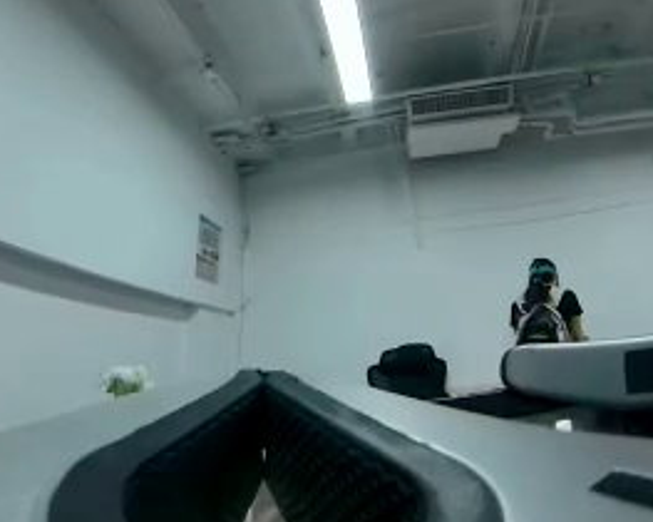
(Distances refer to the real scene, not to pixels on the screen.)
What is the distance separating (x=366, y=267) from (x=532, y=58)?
245.2 cm

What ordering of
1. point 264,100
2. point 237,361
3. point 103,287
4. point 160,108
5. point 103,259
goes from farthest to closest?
point 237,361
point 264,100
point 160,108
point 103,287
point 103,259

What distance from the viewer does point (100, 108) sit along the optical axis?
6.000ft

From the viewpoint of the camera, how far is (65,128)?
157.8 centimetres

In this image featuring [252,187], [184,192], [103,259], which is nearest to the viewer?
[103,259]

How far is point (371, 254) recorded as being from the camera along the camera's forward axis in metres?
3.603

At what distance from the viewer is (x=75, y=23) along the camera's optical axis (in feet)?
5.118

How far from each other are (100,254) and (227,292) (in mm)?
1660

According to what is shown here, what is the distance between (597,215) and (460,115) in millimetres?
1690

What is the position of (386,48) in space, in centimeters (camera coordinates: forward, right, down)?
(280.5, 54.7, -173.2)

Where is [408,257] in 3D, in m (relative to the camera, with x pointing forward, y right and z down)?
(3.541, 0.764, -0.026)

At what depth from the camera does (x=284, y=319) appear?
11.834 feet

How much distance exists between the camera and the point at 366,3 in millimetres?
2344

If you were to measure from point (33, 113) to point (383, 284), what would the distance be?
3.038 metres

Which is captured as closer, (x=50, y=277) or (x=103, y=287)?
(x=50, y=277)

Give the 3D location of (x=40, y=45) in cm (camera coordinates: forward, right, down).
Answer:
(134.5, -143.3, -105.6)

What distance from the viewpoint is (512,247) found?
339.6 cm

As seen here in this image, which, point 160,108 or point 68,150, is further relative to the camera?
point 160,108

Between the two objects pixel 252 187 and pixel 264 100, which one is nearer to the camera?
pixel 264 100

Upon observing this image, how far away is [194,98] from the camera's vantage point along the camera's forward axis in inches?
109.56

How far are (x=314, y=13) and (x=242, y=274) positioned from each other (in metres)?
2.551

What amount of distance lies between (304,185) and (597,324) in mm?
3093

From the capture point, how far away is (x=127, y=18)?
74.15 inches
